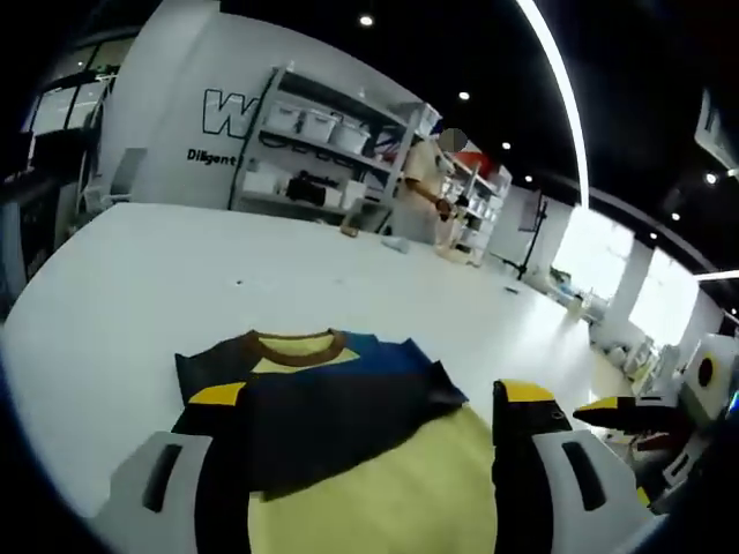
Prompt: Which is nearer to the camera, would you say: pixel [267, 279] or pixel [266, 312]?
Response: pixel [266, 312]

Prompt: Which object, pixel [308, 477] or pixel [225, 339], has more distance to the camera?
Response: pixel [225, 339]

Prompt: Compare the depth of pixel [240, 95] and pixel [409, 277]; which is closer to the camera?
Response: pixel [409, 277]

